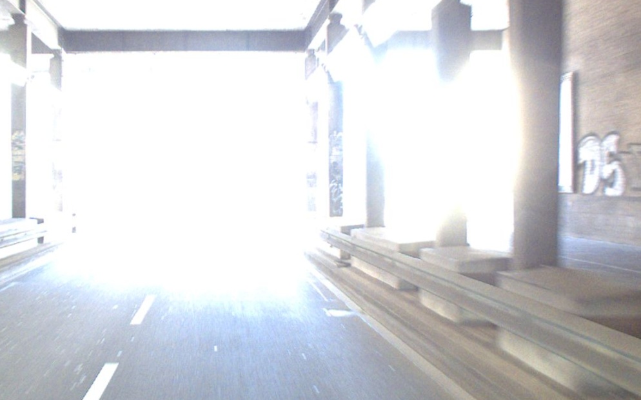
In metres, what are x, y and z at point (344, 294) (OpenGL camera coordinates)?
(0.36, -1.38, -16.02)

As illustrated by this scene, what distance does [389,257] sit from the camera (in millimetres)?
14553

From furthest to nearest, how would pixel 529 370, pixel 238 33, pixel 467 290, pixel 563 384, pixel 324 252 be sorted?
1. pixel 238 33
2. pixel 324 252
3. pixel 467 290
4. pixel 529 370
5. pixel 563 384

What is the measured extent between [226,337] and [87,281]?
24.1 ft

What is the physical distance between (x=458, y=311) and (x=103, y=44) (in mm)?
23807

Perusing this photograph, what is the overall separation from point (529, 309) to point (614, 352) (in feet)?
4.74

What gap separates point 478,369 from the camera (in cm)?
831

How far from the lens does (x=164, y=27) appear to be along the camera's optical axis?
103 feet

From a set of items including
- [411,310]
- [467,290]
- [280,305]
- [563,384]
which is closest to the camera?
[563,384]

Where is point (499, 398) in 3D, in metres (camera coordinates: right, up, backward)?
(1.28, -1.37, -7.67)

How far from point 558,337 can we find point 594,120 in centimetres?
1872

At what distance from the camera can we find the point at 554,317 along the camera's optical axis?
24.8 feet

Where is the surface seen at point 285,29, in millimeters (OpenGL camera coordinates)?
(-1100, 5063, -32359)

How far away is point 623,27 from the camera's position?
23.7 meters

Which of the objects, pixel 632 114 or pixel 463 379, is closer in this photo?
pixel 463 379

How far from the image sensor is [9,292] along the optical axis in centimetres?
1644

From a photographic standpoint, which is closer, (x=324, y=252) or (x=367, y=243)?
(x=367, y=243)

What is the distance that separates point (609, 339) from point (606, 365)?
0.69 feet

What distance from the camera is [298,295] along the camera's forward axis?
1576 cm

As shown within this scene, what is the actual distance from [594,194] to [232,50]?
41.3 ft

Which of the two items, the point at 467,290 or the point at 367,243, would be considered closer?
the point at 467,290

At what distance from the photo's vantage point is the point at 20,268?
19.8m

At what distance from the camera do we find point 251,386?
8343 mm
